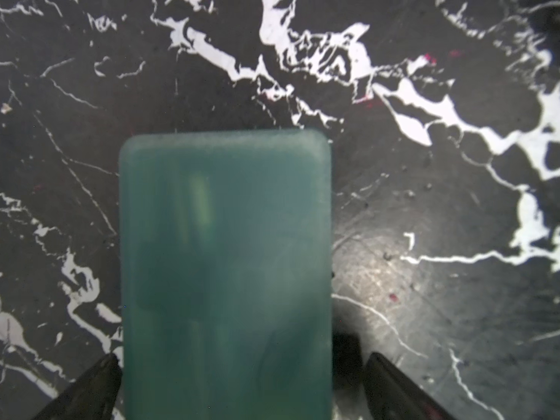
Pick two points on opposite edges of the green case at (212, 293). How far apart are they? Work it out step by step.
Physical size ~ 6.3 cm
Opposite edges: (122, 294), (330, 293)
Size in pixels = sqrt((330 - 122)**2 + (294 - 293)**2) = 208 px
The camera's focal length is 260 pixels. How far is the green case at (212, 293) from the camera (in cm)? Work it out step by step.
Distance from the camera = focal length * physical size / size in pixels = 260 * 6.3 / 208 = 7.9 cm
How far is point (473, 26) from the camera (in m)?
0.10
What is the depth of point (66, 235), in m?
0.11
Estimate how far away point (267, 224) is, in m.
0.08
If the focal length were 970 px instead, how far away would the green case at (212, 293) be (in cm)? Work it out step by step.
Distance from the camera = focal length * physical size / size in pixels = 970 * 6.3 / 208 = 29.4 cm
